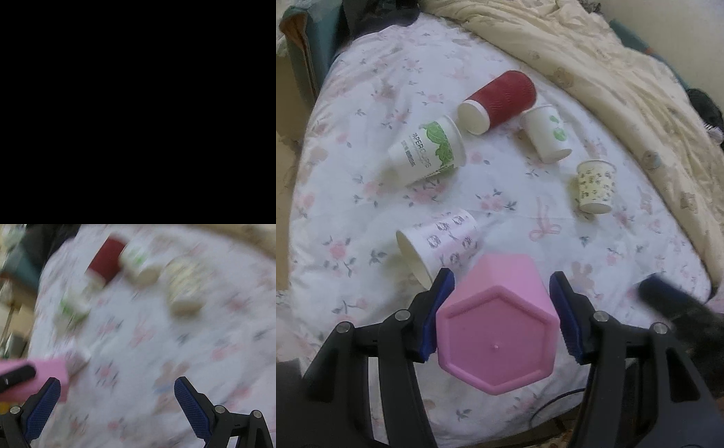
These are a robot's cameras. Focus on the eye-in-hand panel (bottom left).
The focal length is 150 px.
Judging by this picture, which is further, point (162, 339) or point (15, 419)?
point (162, 339)

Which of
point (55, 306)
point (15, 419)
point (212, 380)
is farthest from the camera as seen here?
point (55, 306)

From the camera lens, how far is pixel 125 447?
17.8 cm

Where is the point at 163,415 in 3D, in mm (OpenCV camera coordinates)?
(38, 110, 187)

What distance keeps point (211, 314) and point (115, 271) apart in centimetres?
24.7

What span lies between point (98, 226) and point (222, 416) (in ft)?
2.574

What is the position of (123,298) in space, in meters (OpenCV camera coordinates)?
(-0.029, -0.081, 0.316)

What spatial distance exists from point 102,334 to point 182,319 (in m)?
0.158

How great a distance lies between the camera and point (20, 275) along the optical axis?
0.436 m

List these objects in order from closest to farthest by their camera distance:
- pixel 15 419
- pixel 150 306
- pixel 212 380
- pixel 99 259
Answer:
pixel 15 419
pixel 212 380
pixel 150 306
pixel 99 259

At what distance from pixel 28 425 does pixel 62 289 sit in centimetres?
46.9

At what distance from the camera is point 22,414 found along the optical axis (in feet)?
0.187

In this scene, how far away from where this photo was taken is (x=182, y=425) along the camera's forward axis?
165mm

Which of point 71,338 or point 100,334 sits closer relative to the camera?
point 100,334

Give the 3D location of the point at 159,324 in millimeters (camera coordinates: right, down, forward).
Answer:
(37, -19, 258)

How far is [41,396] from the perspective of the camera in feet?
0.248

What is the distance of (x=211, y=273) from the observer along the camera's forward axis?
0.249 m

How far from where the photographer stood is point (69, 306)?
11.44 inches

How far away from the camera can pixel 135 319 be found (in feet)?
0.924

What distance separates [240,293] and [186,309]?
0.109m

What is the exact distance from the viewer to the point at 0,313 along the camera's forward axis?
1792 mm

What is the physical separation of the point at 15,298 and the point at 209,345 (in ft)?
3.507

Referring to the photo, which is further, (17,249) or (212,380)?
(17,249)
